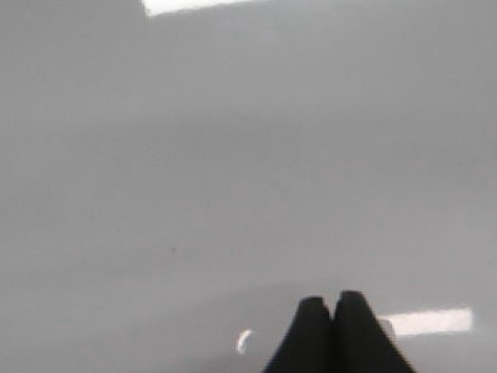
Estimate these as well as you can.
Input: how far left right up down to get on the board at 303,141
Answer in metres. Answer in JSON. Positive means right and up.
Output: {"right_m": -0.01, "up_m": 0.03}
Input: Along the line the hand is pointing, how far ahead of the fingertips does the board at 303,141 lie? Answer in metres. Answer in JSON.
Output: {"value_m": 0.04}
